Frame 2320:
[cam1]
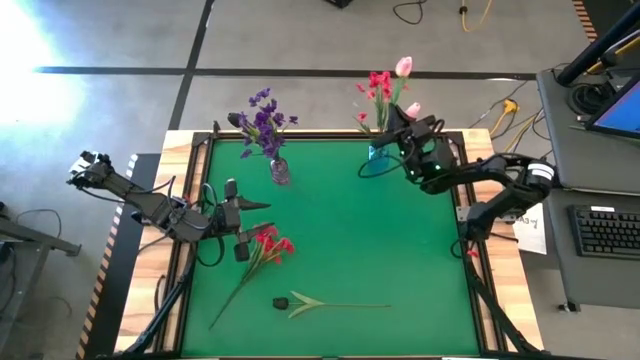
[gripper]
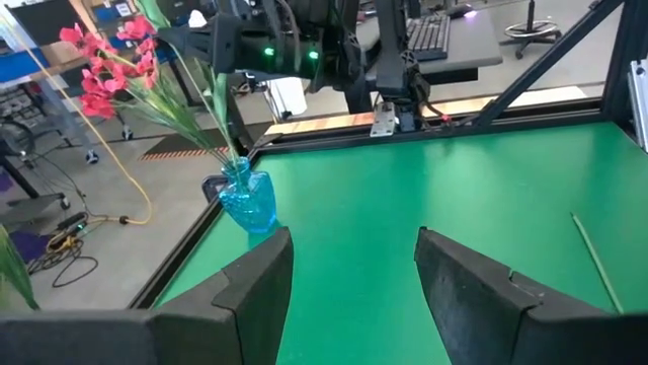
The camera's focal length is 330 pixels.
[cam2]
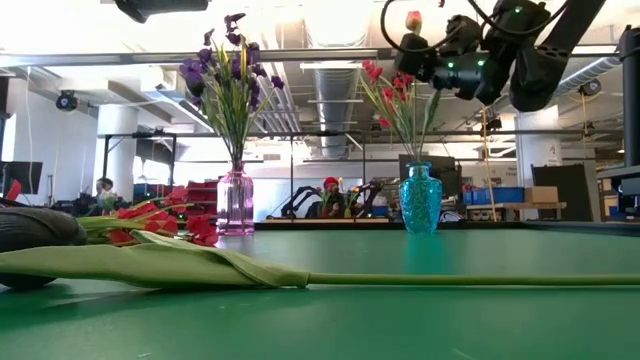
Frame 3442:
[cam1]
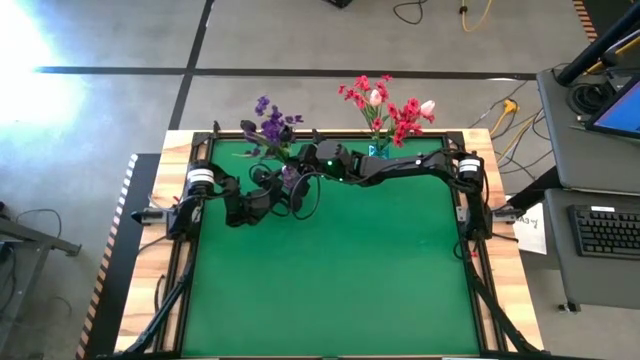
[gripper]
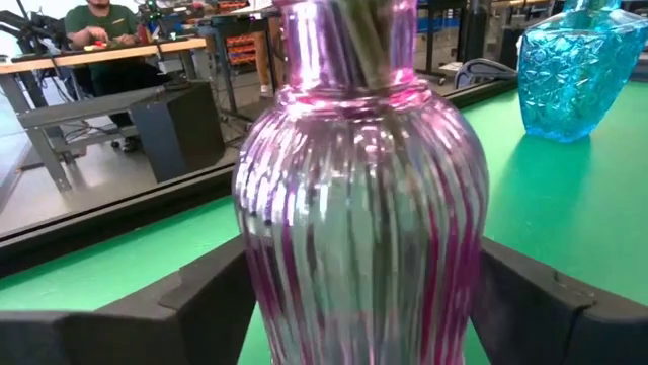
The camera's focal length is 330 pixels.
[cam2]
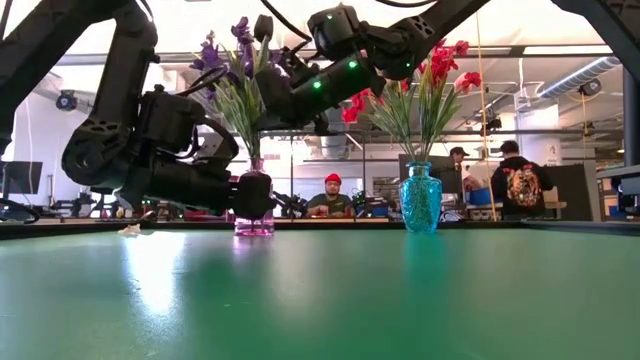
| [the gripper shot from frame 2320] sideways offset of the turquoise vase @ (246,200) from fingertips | Left by 5.4 inches. |
